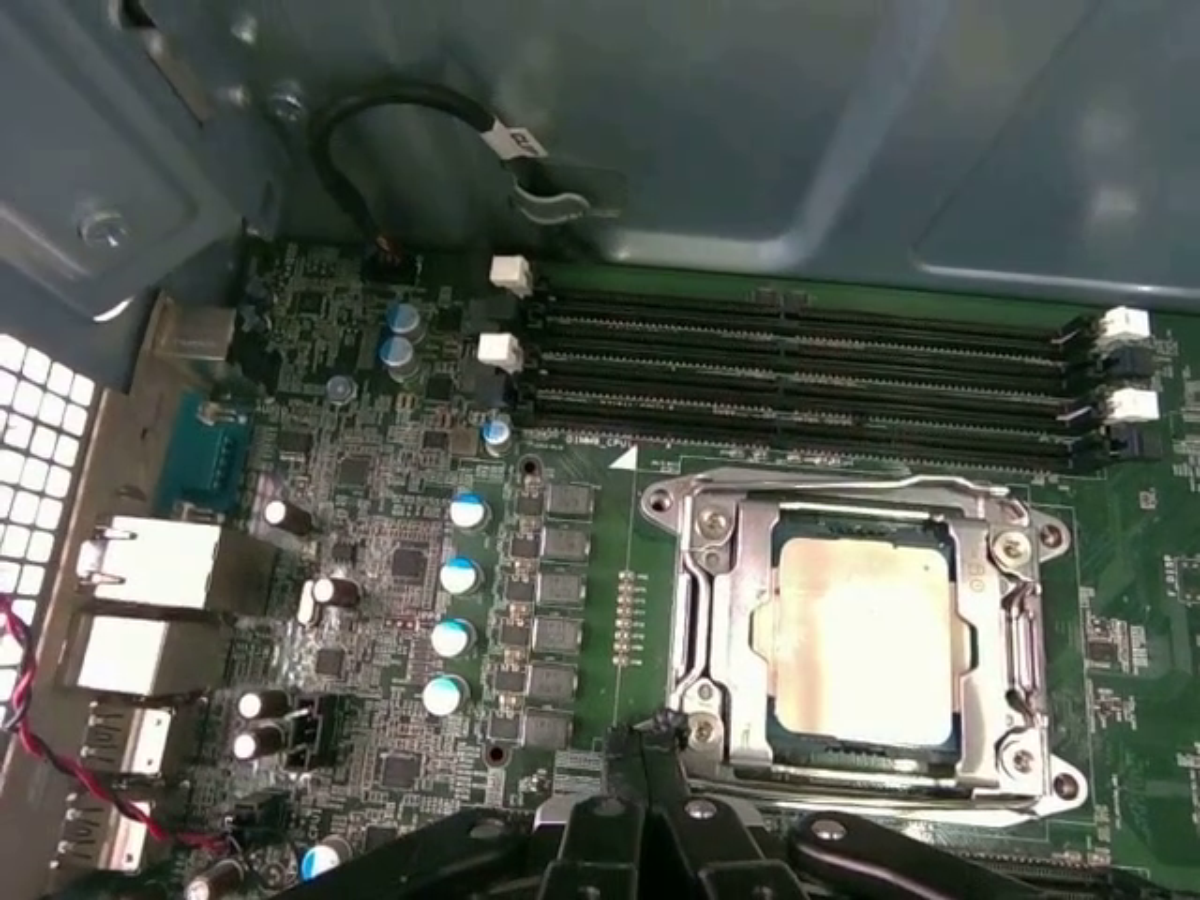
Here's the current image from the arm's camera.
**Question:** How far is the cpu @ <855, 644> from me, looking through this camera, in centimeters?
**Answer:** 16.5 cm.

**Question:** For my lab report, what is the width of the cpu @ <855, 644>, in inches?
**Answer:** 1.8 in.

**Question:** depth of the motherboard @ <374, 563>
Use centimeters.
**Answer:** 17.8 cm.

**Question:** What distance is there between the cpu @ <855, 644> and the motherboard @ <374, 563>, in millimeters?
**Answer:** 113 mm.

